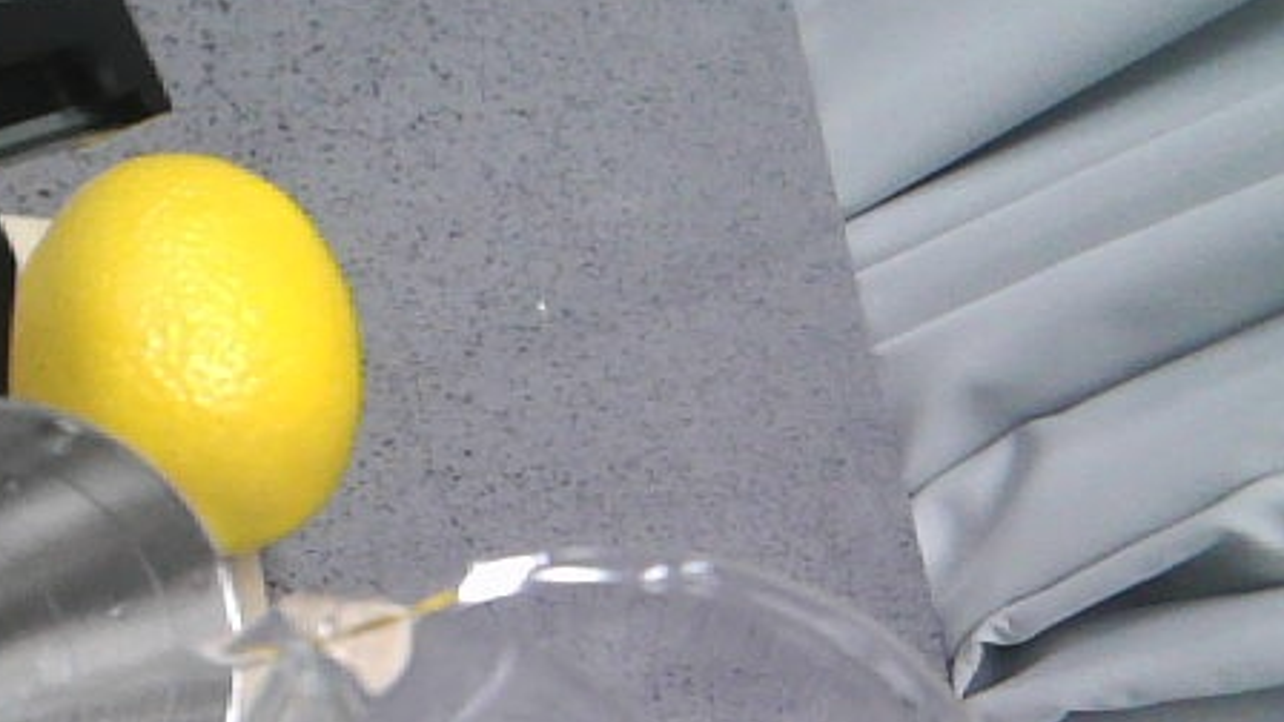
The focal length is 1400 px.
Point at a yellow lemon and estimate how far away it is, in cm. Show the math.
Pixel: (181, 305)
Endpoints: (55, 224), (351, 441)
Size in pixels = √((351 - 55)² + (441 - 224)²) = 367 px
True size ≈ 6.6 cm
Depth = focal length · true size / size in pixels = 1400 · 6.6 / 367 = 25.2 cm
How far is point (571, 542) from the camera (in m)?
0.422
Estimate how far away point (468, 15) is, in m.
0.442
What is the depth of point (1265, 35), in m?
0.499
